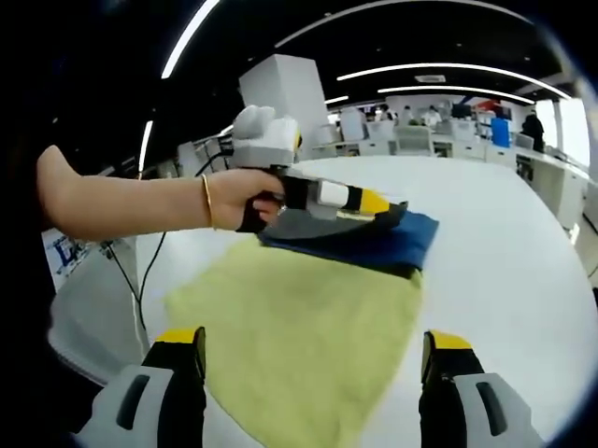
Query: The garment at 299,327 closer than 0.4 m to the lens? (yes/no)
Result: yes
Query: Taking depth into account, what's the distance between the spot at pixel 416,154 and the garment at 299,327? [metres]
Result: Around 2.309 m.
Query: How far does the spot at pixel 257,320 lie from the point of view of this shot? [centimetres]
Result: That's 21.3 cm.
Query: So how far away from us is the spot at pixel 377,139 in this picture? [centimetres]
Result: Looks like 211.4 cm.
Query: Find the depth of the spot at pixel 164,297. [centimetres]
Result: Approximately 28.7 cm.
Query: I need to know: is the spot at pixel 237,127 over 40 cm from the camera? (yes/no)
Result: no
